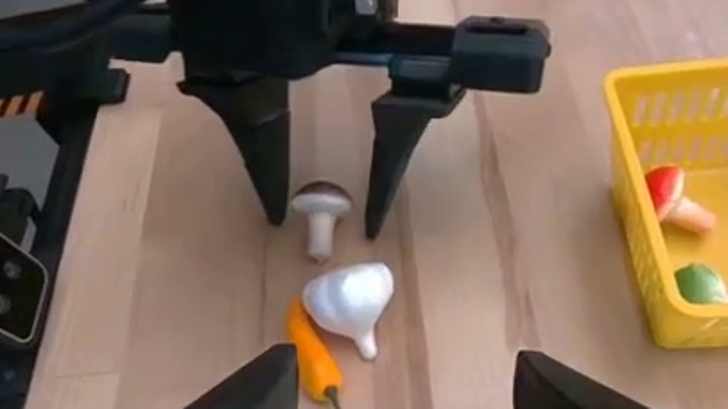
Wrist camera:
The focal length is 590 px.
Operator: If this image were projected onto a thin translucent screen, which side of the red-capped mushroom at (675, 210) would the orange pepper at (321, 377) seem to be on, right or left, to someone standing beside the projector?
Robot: left
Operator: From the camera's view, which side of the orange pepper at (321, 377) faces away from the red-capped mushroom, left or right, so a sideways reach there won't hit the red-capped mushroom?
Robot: left
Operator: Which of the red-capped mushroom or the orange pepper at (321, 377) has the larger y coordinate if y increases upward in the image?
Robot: the red-capped mushroom
